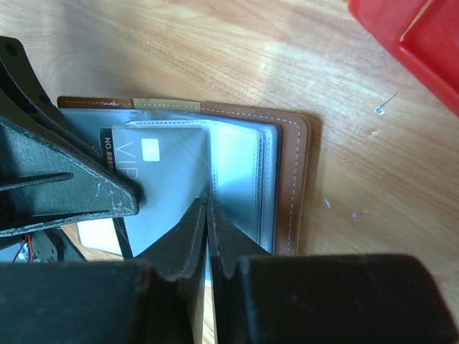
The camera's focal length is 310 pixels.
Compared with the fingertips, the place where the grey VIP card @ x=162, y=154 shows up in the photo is higher.
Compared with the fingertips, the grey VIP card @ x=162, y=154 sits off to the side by 0.7 inches to the left.
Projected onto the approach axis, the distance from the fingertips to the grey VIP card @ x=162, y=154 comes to 0.8 inches.
